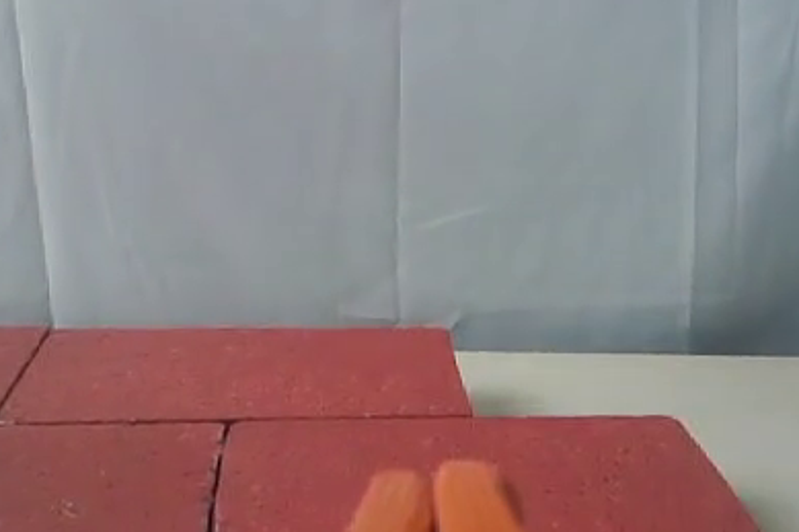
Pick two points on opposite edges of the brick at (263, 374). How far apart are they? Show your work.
True span: about 23.2 cm
Edges: (25, 374), (459, 374)
Span in pixels = 459 - 25 = 434 px
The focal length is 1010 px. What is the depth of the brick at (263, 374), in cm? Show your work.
Depth = focal length * true span / span in pixels = 1010 * 23.2 / 434 = 54.0 cm
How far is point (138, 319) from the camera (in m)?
0.73
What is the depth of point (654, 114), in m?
0.69
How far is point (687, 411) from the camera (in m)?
0.65
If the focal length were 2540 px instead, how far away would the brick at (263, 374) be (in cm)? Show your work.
Depth = focal length * true span / span in pixels = 2540 * 23.2 / 434 = 135.8 cm
